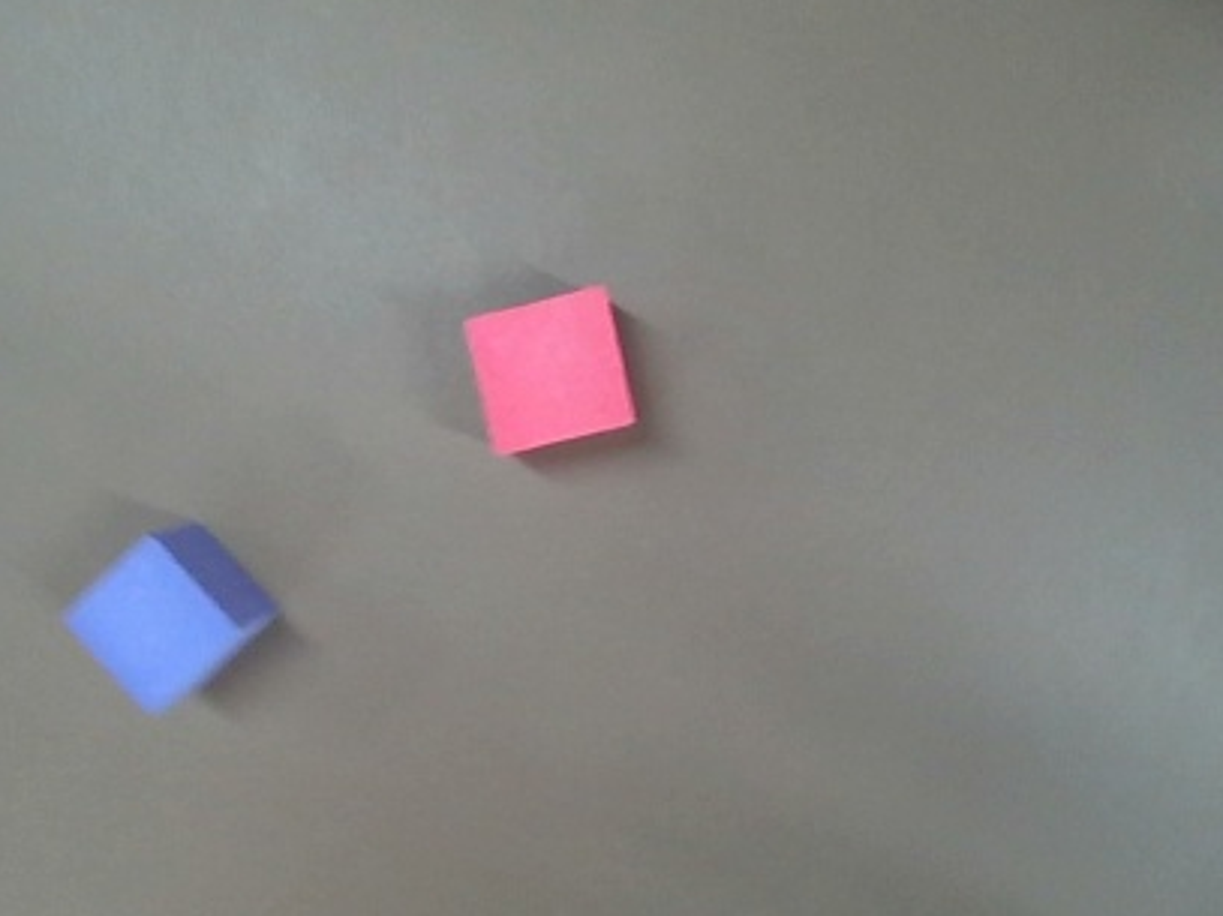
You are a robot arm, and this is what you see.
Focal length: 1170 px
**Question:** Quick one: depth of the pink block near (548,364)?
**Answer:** 0.496 meters

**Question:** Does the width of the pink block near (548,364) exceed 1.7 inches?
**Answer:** yes

